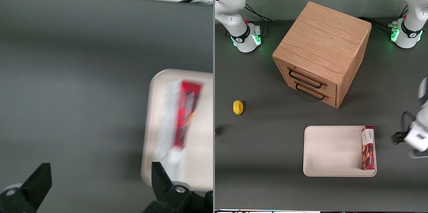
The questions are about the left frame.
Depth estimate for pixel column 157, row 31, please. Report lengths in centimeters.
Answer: 39.2
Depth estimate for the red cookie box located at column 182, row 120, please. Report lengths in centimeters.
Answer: 37.3
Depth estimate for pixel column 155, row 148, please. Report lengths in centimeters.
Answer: 39.7
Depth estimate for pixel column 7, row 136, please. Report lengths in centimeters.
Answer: 41.3
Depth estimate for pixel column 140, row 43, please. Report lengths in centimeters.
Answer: 39.4
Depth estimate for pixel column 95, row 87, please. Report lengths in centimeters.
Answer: 40.1
